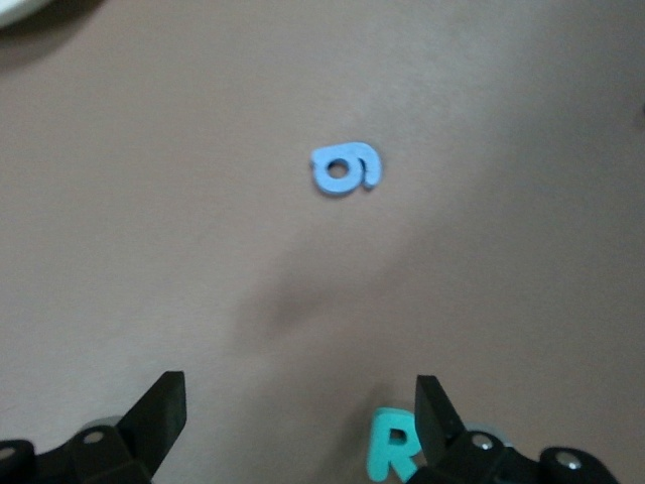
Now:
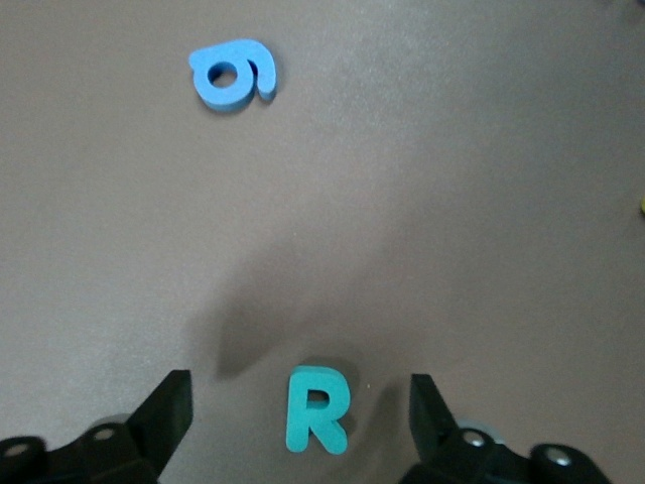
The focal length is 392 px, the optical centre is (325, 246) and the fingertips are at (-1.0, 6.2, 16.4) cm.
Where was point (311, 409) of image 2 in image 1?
[391, 445]
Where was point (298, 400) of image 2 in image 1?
[381, 437]
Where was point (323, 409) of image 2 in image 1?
[401, 446]
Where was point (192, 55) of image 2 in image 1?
[315, 152]
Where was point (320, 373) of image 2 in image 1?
[401, 415]
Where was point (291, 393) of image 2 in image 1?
[375, 431]
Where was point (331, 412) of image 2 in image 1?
[408, 449]
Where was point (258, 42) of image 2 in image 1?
[368, 145]
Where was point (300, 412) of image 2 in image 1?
[382, 447]
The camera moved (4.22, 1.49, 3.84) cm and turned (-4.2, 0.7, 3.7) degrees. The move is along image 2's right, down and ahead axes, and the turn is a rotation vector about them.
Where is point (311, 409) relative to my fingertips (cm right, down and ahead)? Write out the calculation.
Match in image 1: (391, 445)
Lens distortion: small
Corrected for the turn = (391, 445) rotated by (4.2, -0.7, -3.7) degrees = (395, 405)
Disparity in x = 395 - 311 = 84 px
Pixels from centre = 395 - 325 = 70 px
Depth = (focal length * move right - pixels from centre * move ahead) / disparity = (392 * 4.22 - 70 * 3.84) / 84 = (1654.24 - 268.8) / 84 = 1385.44 / 84 = 16.5 cm
Right of the camera = (x - centre x) * depth / focal length = (311 - 325) * 16.5 / 392 = -0.6 cm
Down from the camera = (y - centre y) * depth / focal length = (409 - 246) * 16.5 / 392 = 6.9 cm
From the fingertips = (right, down, depth) - fingertips = (-0.6, 6.9, 16.5) - (-1.0, 6.2, 16.4) = (0.4, 0.7, 0.1) cm
Between the fingers? yes
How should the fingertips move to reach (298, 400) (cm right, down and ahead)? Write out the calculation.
Match in image 1: (381, 437)
Lens distortion: small
Corrected for the turn = (381, 437) rotated by (4.2, -0.7, -3.7) degrees = (385, 399)
Disparity in x = 385 - 298 = 87 px
Pixels from centre = 385 - 325 = 60 px
Depth = (focal length * move right - pixels from centre * move ahead) / disparity = (392 * 4.22 - 60 * 3.84) / 87 = (1654.24 - 230.4) / 87 = 1423.84 / 87 = 16.4 cm
Right of the camera = (x - centre x) * depth / focal length = (298 - 325) * 16.4 / 392 = -1.1 cm
Down from the camera = (y - centre y) * depth / focal length = (400 - 246) * 16.4 / 392 = 6.4 cm
From the fingertips = (right, down, depth) - fingertips = (-1.1, 6.4, 16.4) - (-1.0, 6.2, 16.4) = (-0.1, 0.2, 0.0) cm
Between the fingers? yes
